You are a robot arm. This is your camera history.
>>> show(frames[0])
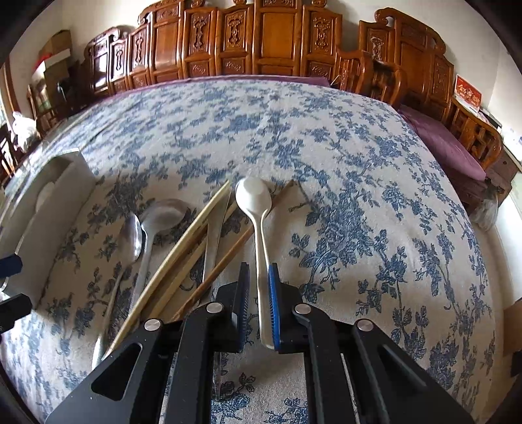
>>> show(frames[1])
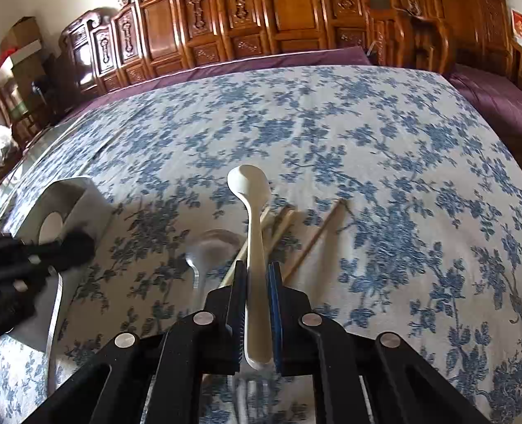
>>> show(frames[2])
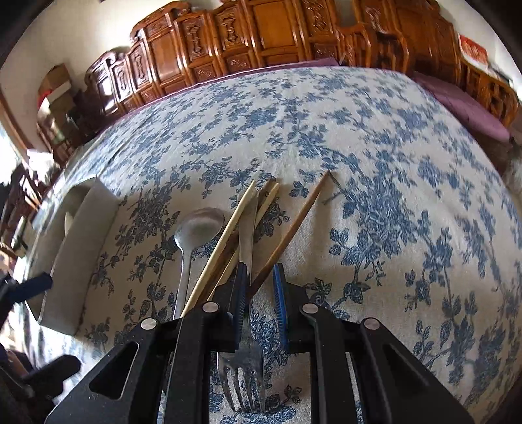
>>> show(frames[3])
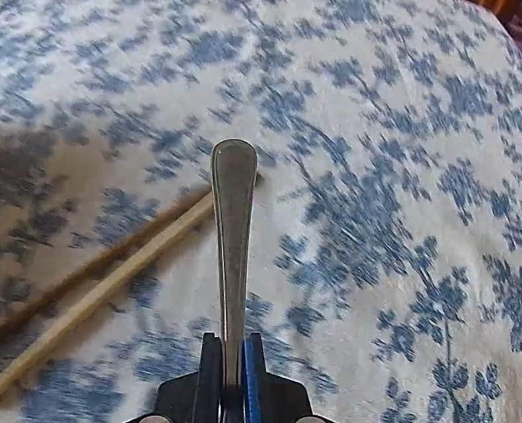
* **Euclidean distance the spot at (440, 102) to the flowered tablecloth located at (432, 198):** 115 mm
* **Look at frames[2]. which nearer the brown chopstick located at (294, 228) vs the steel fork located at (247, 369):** the steel fork
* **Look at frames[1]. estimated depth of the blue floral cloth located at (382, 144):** 267 mm
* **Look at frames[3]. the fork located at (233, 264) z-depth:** 137 mm
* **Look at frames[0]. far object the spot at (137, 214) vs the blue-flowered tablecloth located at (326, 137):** the blue-flowered tablecloth located at (326, 137)
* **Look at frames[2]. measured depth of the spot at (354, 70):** 338 mm
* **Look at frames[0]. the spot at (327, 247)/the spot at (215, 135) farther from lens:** the spot at (215, 135)
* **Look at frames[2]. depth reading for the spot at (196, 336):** 61 mm
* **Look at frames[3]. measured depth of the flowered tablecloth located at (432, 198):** 241 mm
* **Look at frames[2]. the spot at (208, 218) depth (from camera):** 171 mm
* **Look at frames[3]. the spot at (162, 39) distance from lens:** 345 mm
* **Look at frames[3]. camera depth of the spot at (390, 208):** 234 mm
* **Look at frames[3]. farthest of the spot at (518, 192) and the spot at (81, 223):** the spot at (518, 192)
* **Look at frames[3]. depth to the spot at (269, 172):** 245 mm
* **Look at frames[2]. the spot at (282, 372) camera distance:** 94 mm
